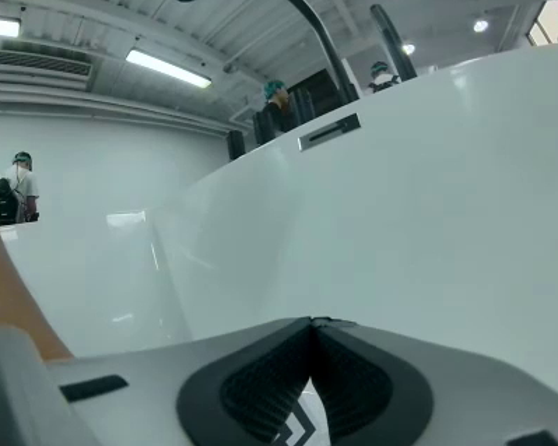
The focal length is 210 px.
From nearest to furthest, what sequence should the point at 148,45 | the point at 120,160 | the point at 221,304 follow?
the point at 221,304 < the point at 148,45 < the point at 120,160

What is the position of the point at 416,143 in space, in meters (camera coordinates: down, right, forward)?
(-0.106, 0.180, 0.232)

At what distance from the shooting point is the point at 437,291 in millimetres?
226

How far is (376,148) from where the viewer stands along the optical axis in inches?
10.48

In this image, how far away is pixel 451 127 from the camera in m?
0.201

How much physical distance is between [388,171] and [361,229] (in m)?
0.092

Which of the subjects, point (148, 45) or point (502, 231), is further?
point (148, 45)

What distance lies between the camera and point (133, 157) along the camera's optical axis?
9.464 ft

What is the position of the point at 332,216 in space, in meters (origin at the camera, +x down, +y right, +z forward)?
(-0.011, 0.081, 0.316)

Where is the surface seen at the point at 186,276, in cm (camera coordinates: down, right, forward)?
(15.4, -26.9, 59.3)

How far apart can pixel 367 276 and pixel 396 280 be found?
0.043 m

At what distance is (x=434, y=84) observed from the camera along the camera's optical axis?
207 mm

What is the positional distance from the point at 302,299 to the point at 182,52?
323.5 cm

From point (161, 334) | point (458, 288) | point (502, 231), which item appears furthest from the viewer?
point (161, 334)

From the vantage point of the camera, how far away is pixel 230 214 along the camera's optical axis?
1.515 ft

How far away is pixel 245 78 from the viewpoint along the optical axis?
277.2 centimetres

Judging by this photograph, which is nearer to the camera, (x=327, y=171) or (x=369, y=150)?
(x=369, y=150)

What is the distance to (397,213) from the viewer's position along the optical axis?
255mm

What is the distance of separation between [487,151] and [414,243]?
0.505 feet

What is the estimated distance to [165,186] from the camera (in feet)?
10.681

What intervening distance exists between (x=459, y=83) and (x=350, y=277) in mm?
323

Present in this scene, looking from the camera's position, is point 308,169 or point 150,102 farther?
point 150,102

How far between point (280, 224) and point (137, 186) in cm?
333.7
